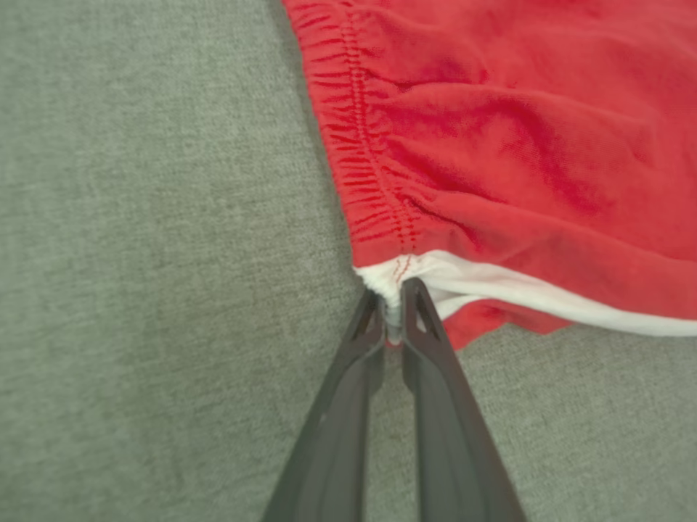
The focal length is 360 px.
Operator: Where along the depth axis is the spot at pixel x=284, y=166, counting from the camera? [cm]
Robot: 9.9 cm
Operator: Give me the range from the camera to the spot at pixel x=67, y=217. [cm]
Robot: 9.1 cm
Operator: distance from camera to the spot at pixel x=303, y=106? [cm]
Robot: 10.2 cm
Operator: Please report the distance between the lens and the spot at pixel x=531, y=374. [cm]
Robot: 9.9 cm
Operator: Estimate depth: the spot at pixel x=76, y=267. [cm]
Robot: 9.0 cm
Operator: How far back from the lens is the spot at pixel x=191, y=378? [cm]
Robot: 8.9 cm
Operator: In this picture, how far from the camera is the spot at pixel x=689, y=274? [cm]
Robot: 10.1 cm
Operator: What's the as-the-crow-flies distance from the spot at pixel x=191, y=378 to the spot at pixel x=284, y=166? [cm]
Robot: 5.8 cm
